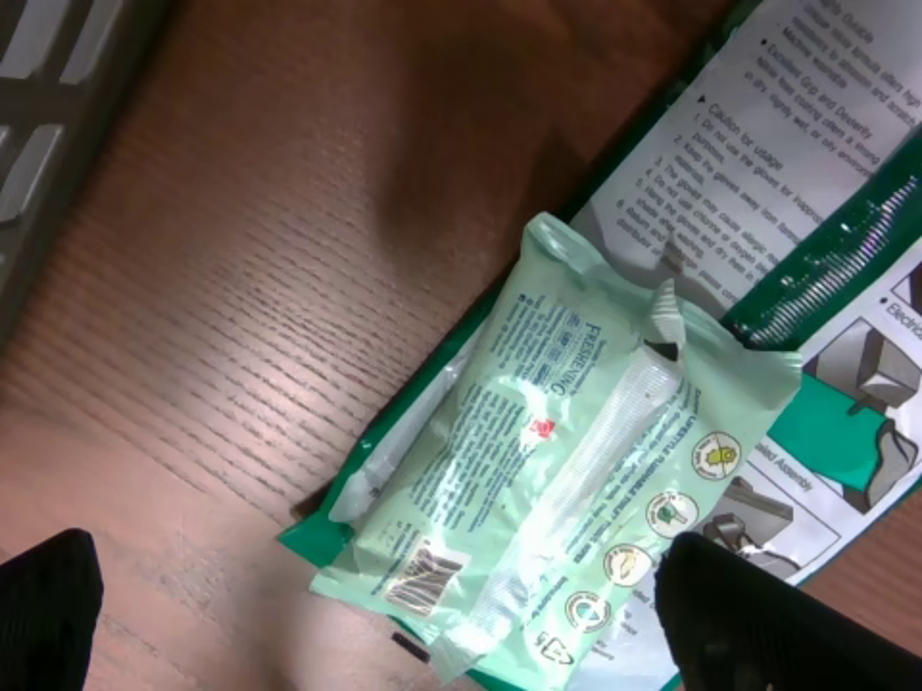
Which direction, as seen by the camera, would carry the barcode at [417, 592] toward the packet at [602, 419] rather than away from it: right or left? right
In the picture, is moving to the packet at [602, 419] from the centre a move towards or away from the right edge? towards
